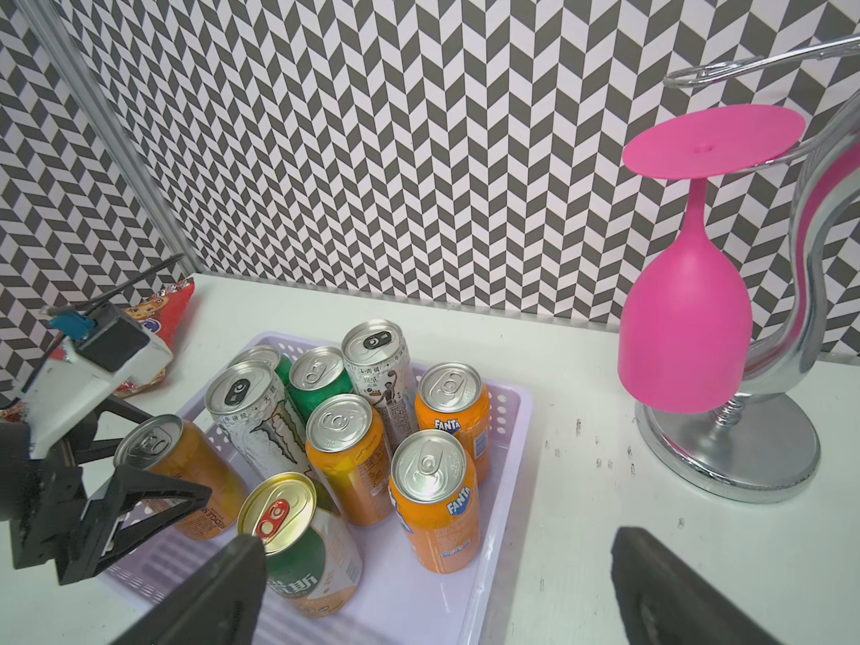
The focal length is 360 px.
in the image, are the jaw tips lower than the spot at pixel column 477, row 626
no
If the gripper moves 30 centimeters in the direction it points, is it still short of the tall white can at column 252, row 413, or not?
no
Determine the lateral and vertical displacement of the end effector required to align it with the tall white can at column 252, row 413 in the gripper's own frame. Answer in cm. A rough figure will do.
left 13 centimeters, then down 9 centimeters
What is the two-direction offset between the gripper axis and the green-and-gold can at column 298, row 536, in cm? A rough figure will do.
left 8 centimeters, then down 13 centimeters
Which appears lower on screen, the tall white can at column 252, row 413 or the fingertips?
the fingertips
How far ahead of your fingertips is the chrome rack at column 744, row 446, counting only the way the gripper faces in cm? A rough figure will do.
20 centimeters
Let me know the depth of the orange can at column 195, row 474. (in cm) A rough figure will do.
32 centimeters
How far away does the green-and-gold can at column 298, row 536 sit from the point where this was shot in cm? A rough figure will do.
24 centimeters
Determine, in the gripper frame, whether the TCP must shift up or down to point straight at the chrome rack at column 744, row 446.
down
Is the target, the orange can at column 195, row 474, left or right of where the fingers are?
left
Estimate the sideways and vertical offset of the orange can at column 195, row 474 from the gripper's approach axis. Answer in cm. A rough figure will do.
left 20 centimeters, then down 15 centimeters
